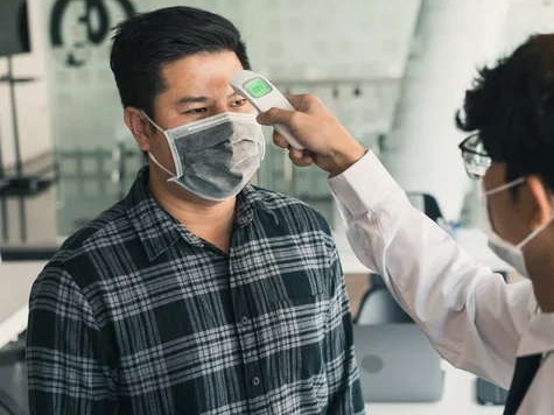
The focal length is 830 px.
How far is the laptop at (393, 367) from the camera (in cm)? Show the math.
Edge pixels: (356, 361), (441, 361)
Real size ≈ 24.9 cm
Size in pixels = 441 - 356 = 85 px
Depth = focal length × real size / size in pixels = 830 × 24.9 / 85 = 243.1 cm
